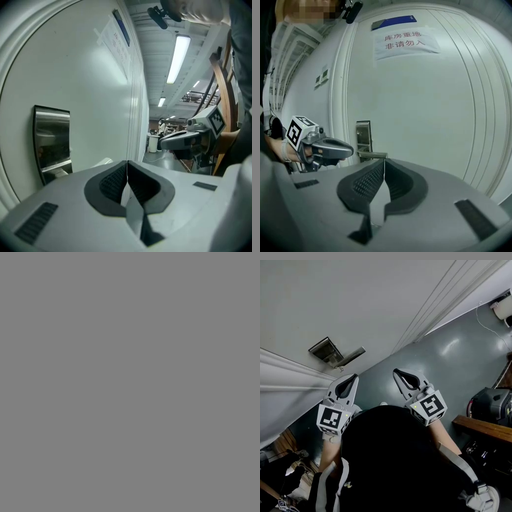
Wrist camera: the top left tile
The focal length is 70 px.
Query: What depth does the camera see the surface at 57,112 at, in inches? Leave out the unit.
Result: 4.4
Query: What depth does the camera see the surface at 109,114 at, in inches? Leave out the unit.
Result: 12.0
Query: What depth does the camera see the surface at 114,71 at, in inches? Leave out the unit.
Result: 12.0
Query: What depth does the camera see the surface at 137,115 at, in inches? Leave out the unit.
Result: 34.7
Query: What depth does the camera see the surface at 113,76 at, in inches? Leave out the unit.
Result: 11.8
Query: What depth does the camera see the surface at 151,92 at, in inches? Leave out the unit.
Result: 109.5
